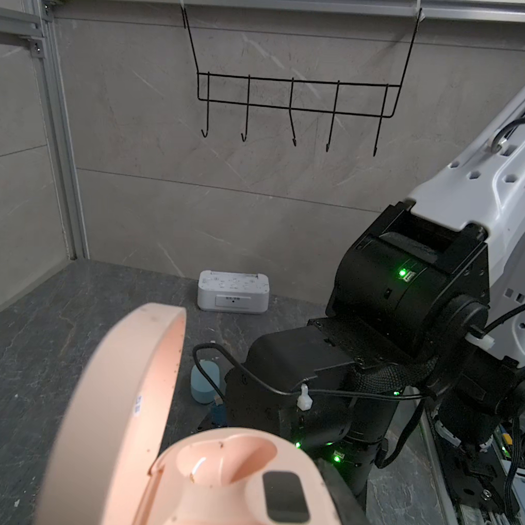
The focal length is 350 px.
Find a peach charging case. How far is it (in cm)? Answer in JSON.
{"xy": [169, 521], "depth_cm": 6.7}
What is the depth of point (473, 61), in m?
0.548
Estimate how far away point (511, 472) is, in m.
0.411
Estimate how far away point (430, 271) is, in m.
0.193
